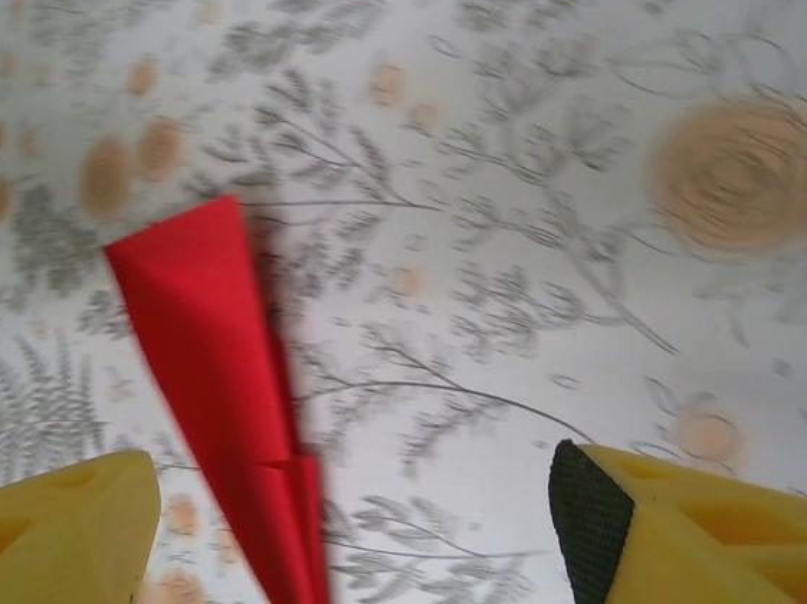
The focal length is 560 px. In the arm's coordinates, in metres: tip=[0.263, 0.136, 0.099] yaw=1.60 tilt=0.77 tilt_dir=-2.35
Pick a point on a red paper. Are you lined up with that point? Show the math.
Red paper: pixel (225, 374)
Spot straight below the gripper: (518, 399)
Gap right in the image ≈ -0.107 m
Gap up in the image ≈ 0.003 m
Image right, in the arm's axes = (cos(yaw), sin(yaw)) = (cos(1.60), sin(1.60)) = (-0.029, 1.000)
Image up, in the arm's axes = (-sin(yaw), cos(yaw)) = (-1.000, -0.029)
Move = gap right · image right + gap up · image up = -0.107 · (-0.029, 1.000) + 0.003 · (-1.000, -0.029) = (0.000, -0.107) m
Target = tip + move = (0.263, 0.136) + (0.000, -0.107) = (0.263, 0.029) m
Length of the move = √(0.000² + (-0.107)²) = 0.107 m
Lined up (within 0.02 m)? 0.107 ≥ 0.02, so no
